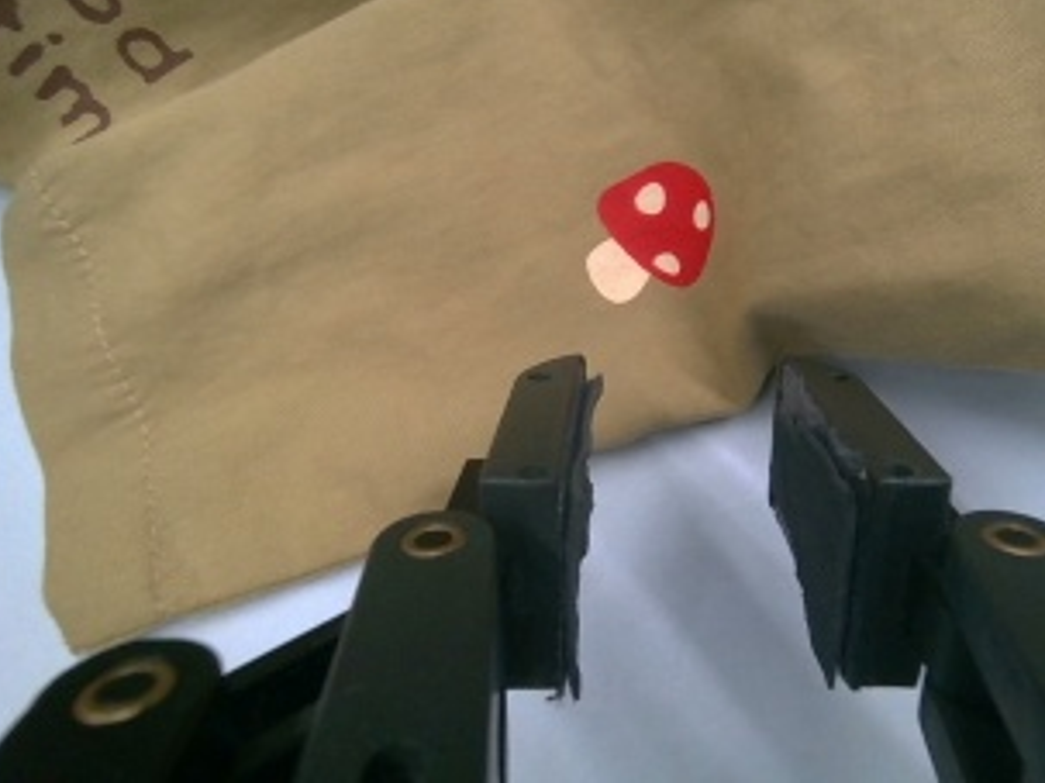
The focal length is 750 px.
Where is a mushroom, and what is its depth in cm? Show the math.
Location: (653, 208)
Edge pixels: (650, 167), (650, 277)
Apparent span = 277 - 167 = 110 px
True span ≈ 2.1 cm
Distance = focal length × true span / apparent span = 750 × 2.1 / 110 = 14.3 cm
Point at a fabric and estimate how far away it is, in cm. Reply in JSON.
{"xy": [998, 156], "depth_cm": 11.4}
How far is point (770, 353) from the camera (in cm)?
13.5
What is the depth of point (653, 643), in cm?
12.4
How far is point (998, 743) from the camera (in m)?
0.063
